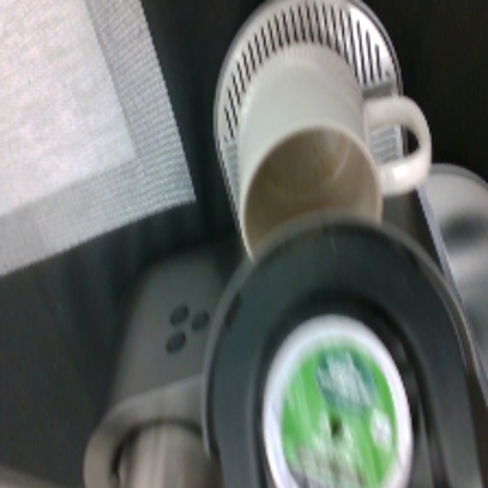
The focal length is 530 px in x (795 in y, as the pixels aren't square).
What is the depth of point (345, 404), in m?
0.184
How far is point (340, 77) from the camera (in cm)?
38.3
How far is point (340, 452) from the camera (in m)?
0.185
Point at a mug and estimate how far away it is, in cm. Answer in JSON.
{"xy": [308, 125], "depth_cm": 33.0}
